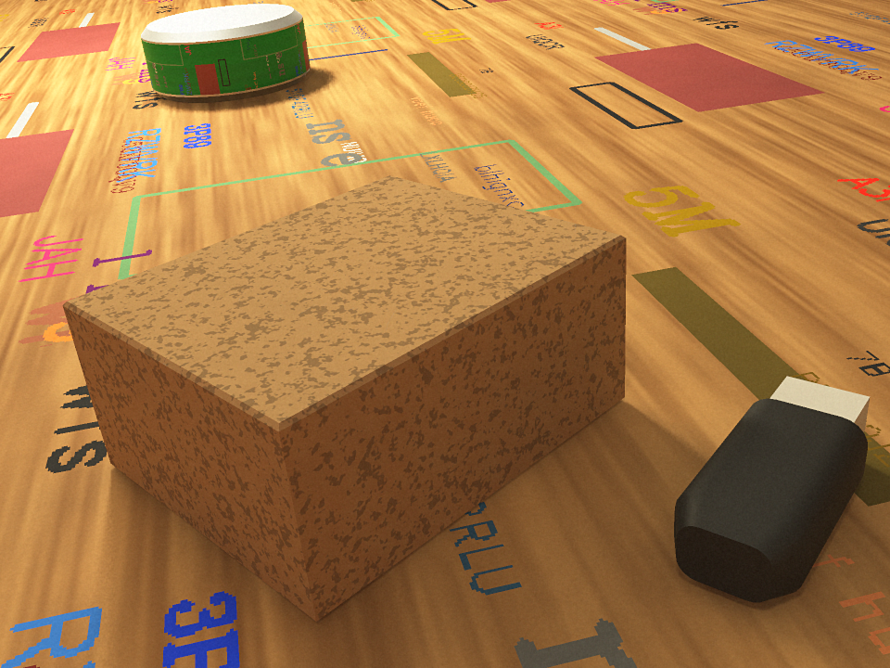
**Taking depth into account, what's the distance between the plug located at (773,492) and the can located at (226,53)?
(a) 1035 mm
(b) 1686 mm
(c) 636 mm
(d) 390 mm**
(d) 390 mm

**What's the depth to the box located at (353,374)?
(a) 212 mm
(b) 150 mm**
(b) 150 mm

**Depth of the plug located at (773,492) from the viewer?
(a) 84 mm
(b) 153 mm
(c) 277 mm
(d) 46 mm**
(b) 153 mm

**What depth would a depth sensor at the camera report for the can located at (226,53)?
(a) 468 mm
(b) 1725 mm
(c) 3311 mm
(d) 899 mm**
(a) 468 mm

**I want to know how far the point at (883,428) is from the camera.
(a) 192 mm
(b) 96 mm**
(a) 192 mm

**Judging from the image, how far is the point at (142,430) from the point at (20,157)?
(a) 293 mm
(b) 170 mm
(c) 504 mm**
(a) 293 mm

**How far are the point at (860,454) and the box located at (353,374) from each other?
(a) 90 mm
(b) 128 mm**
(a) 90 mm

